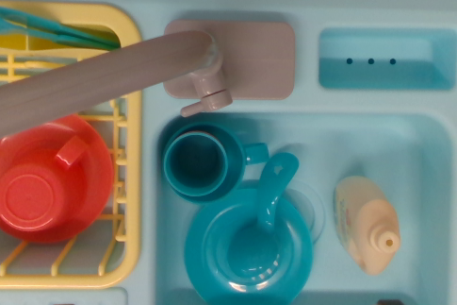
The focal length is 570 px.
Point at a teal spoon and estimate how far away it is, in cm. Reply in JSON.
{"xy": [265, 207], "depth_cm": 42.1}
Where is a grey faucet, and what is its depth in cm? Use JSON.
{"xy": [93, 84], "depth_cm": 22.9}
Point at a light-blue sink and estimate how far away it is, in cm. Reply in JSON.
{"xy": [437, 169], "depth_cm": 41.1}
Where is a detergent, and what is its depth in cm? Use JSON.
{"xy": [365, 224], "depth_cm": 36.2}
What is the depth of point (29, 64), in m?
0.40
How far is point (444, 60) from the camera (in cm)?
40.4
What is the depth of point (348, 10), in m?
0.38
